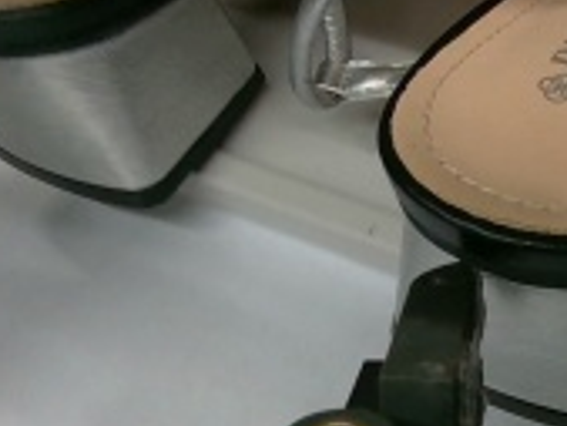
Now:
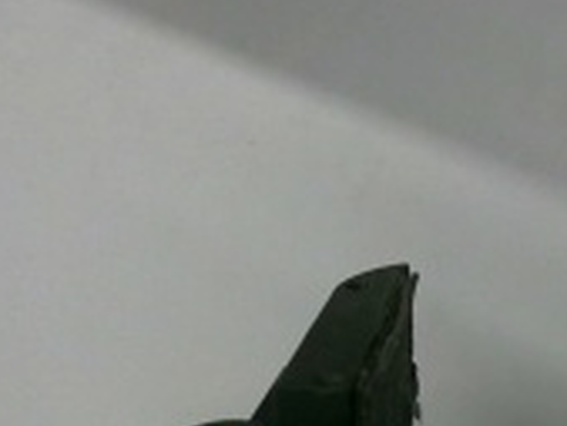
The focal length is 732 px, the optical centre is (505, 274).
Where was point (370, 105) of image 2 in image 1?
out of view
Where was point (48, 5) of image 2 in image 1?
out of view
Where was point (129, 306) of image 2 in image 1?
out of view
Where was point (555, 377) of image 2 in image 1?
out of view
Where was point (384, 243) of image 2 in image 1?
out of view
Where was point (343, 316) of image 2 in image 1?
on the gripper
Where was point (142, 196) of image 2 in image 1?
out of view
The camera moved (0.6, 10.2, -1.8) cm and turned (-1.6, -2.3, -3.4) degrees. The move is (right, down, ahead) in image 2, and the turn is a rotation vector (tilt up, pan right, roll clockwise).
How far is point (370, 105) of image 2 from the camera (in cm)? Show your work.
Match in image 1: out of view, so can't triangulate
Depth ≈ 15.9 cm
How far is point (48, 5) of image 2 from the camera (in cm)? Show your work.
Match in image 1: out of view, so can't triangulate
Depth ≈ 17.6 cm
